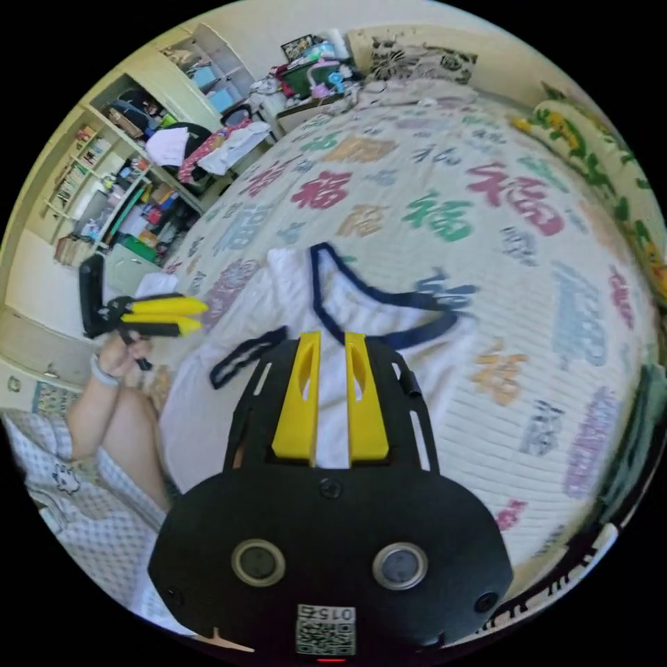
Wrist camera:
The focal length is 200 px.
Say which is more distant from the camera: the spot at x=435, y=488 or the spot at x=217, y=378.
The spot at x=217, y=378.
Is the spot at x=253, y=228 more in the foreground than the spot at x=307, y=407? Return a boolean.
False
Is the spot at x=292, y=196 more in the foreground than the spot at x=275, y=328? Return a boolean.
False
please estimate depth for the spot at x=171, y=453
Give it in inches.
Approximately 11.0 inches.
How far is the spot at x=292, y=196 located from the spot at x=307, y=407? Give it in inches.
Approximately 17.4 inches.
